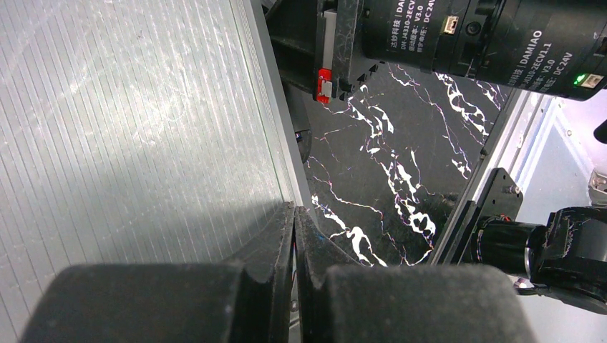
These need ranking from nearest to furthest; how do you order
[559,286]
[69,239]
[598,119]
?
[69,239] → [559,286] → [598,119]

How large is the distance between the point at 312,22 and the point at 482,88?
1.037 ft

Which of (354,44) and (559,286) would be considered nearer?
(354,44)

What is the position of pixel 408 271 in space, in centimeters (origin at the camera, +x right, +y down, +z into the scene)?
(1.2, 1.0, 3.3)

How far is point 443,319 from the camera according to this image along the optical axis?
0.098ft

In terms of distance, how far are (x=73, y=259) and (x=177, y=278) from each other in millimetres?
105

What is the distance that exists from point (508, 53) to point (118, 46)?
6.27 inches

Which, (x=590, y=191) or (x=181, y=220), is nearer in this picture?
(x=181, y=220)

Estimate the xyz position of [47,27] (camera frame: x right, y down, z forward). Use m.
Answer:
(-0.089, -0.052, 0.108)

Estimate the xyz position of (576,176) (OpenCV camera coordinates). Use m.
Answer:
(0.472, 0.004, 0.517)

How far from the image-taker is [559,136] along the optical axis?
490 mm

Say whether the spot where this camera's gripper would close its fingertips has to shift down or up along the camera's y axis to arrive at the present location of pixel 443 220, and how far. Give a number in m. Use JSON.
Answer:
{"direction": "down", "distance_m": 0.035}

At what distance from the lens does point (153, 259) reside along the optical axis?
121 mm

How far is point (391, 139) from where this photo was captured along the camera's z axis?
0.320 m

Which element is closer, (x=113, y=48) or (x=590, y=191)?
(x=113, y=48)

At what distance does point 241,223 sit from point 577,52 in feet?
0.497

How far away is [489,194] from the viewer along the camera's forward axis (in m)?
0.391

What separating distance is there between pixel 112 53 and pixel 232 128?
54 mm

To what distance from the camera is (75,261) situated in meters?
0.110

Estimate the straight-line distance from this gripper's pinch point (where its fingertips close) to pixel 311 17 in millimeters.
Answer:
116

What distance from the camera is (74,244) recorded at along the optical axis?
0.110 metres

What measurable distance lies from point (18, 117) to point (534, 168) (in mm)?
567

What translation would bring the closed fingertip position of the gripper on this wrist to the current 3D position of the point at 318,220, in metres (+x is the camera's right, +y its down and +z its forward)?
(0.021, 0.023, 0.128)

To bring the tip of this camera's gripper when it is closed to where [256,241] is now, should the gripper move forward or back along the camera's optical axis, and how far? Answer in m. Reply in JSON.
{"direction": "back", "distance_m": 0.053}

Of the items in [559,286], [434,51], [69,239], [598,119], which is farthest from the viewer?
[598,119]

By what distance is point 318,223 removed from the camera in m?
0.277

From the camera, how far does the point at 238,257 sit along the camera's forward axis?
0.083 m
